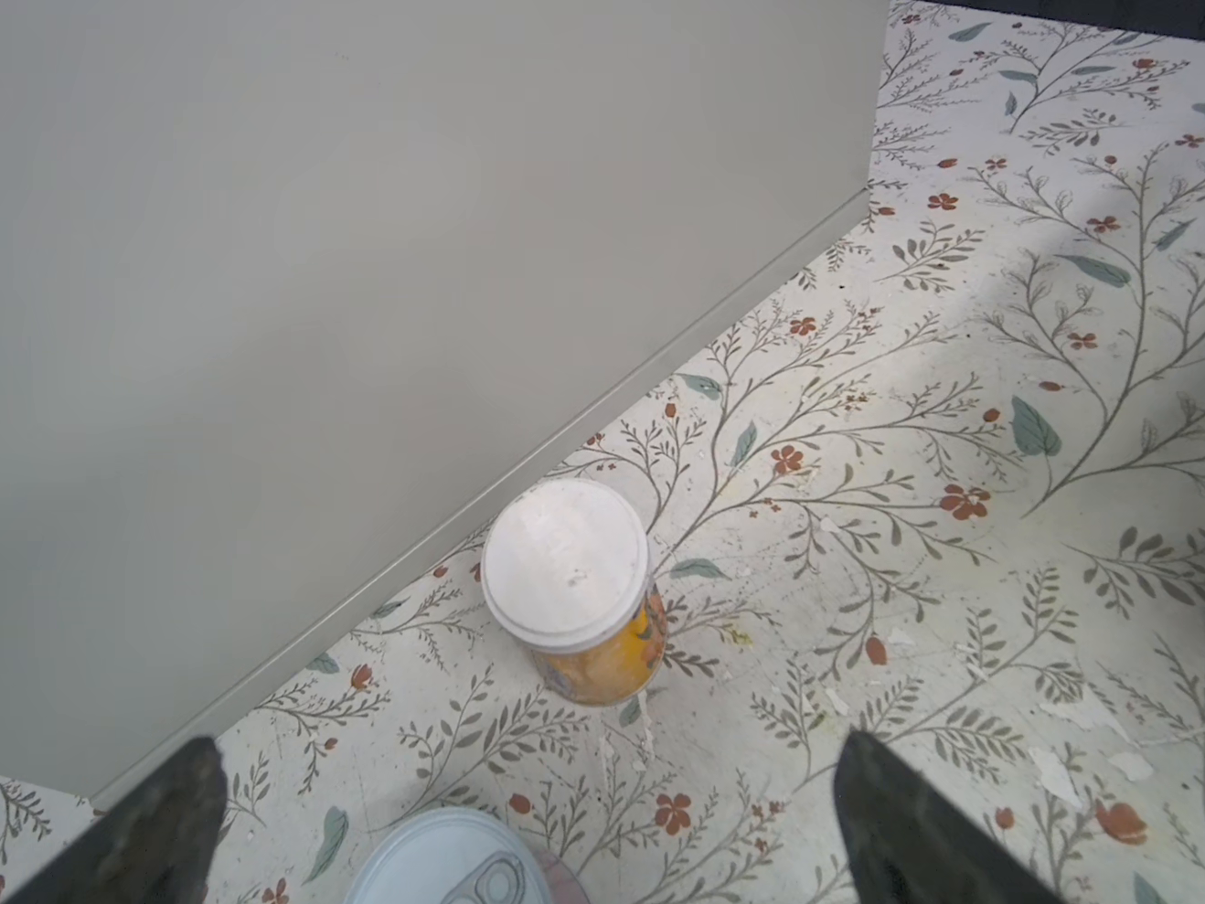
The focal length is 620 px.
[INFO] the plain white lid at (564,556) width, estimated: 6 cm
